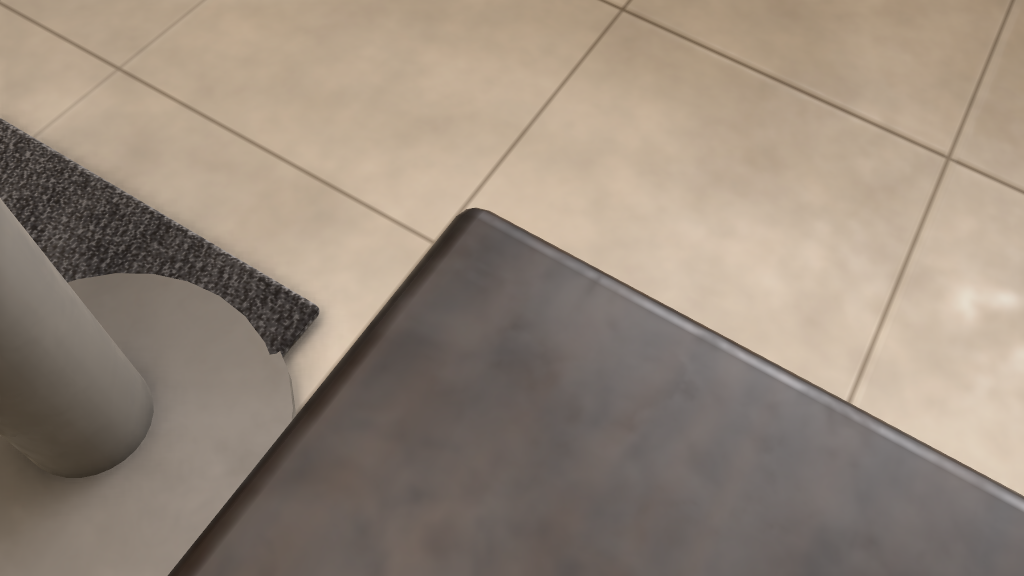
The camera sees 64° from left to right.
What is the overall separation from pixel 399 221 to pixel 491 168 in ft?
0.464

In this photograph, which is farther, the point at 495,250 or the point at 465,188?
the point at 465,188

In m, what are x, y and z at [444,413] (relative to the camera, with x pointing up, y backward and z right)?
(-0.058, -0.379, -0.031)

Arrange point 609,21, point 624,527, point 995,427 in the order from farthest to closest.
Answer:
point 609,21 → point 995,427 → point 624,527

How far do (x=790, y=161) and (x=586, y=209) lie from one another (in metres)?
0.293

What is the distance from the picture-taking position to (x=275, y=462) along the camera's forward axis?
1.191 ft

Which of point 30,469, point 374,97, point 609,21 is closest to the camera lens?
point 30,469

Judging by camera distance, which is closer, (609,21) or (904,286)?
(904,286)

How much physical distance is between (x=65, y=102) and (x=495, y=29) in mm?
578

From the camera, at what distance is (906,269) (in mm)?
1020

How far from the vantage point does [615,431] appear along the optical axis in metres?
0.381

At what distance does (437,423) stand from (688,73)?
3.003 feet

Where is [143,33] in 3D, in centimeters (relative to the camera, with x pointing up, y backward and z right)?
(34.8, -112.9, -50.4)

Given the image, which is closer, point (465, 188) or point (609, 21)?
point (465, 188)

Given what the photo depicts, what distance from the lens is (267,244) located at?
38.22 inches

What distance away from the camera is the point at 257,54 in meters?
1.125

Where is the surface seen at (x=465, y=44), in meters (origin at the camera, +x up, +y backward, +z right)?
(0.343, -1.164, -0.065)

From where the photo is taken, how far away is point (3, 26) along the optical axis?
3.664ft

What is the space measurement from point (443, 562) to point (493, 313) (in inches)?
4.78

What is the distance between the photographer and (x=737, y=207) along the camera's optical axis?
105.1 centimetres

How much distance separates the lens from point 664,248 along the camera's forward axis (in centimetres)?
101.0

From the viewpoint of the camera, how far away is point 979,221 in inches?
42.05

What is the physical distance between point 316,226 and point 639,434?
0.689m
